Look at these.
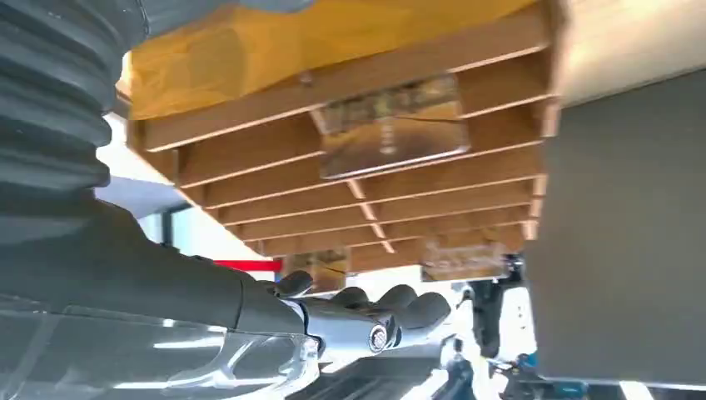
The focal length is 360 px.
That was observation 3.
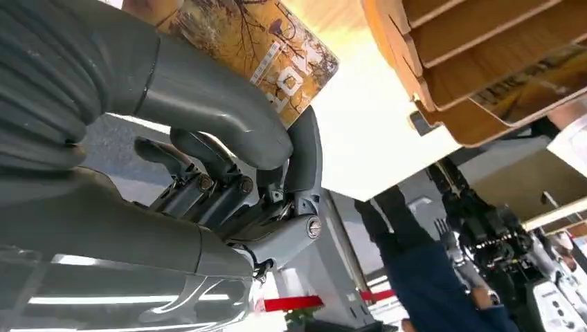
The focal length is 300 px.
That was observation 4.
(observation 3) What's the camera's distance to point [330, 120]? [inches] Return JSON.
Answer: {"answer_in": 5.9}
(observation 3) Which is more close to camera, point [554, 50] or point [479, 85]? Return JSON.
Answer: {"answer": "point [554, 50]"}
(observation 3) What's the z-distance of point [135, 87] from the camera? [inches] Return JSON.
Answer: {"answer_in": 7.4}
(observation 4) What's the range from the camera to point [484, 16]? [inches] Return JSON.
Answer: {"answer_in": 6.0}
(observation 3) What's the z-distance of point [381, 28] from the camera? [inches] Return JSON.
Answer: {"answer_in": 5.9}
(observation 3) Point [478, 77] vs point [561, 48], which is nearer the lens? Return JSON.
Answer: {"answer": "point [561, 48]"}
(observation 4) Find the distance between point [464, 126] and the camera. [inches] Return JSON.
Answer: {"answer_in": 7.7}
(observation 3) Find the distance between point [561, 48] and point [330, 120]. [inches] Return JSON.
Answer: {"answer_in": 3.6}
